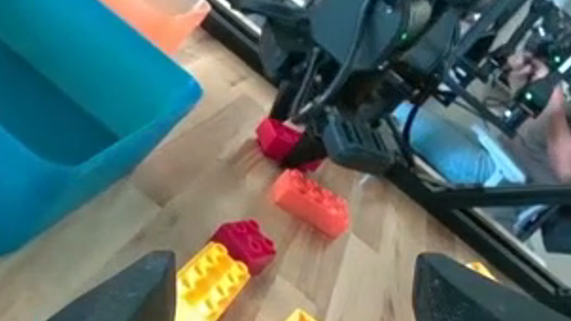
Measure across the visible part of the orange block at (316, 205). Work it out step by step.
Real size: about 7.0 cm
Edge pixels: (277, 181), (348, 225)
Size in pixels = sqrt((348 - 277)^2 + (225 - 181)^2) = 84 px
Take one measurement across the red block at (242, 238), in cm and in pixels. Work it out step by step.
Real size: about 3.7 cm
Edge pixels: (225, 223), (270, 261)
Size in pixels = sqrt((270 - 225)^2 + (261 - 223)^2) = 59 px
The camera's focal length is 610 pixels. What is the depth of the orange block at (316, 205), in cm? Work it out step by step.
Distance = focal length * real size / size in pixels = 610 * 7.0 / 84 = 50.8 cm
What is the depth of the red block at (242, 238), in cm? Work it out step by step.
Distance = focal length * real size / size in pixels = 610 * 3.7 / 59 = 38.3 cm
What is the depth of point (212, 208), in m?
0.431
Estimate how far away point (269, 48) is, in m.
0.534
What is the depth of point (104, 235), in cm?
33.9
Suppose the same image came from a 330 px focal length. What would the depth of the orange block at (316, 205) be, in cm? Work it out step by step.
Distance = focal length * real size / size in pixels = 330 * 7.0 / 84 = 27.5 cm
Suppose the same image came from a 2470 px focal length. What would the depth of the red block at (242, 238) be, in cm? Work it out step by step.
Distance = focal length * real size / size in pixels = 2470 * 3.7 / 59 = 154.9 cm
